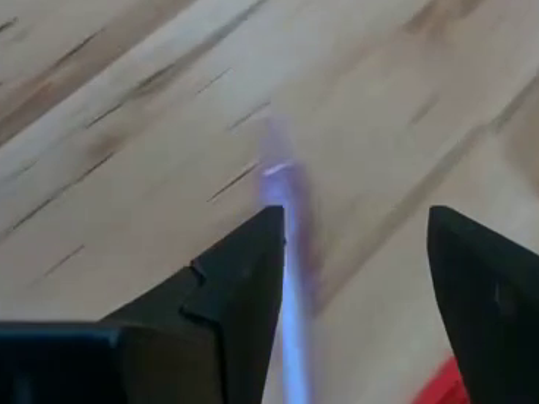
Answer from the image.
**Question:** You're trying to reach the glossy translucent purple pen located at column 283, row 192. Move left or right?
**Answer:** left

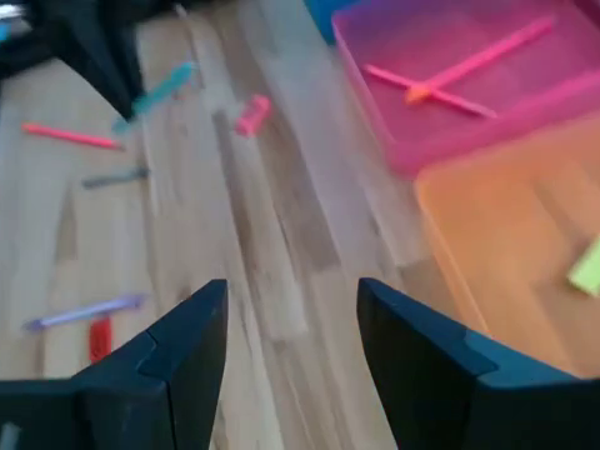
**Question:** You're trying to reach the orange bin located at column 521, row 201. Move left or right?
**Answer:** right

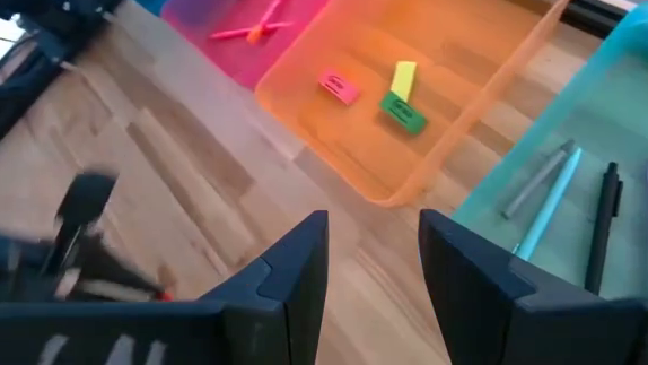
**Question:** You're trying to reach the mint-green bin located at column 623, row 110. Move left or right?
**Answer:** right

